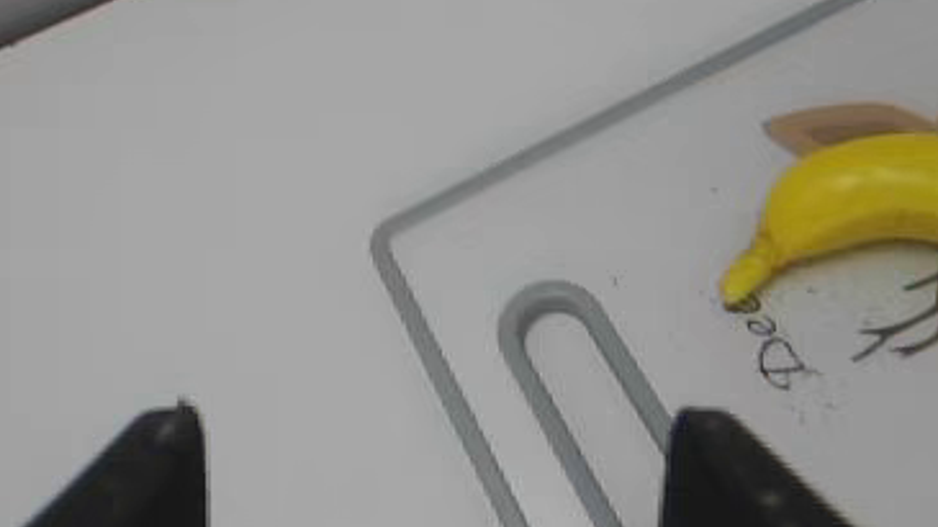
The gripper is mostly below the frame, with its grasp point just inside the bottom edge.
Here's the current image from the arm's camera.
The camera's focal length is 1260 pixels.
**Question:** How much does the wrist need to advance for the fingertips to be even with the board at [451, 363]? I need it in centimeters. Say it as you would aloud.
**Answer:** Thirty-one centimetres

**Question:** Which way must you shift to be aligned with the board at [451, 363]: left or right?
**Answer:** Right

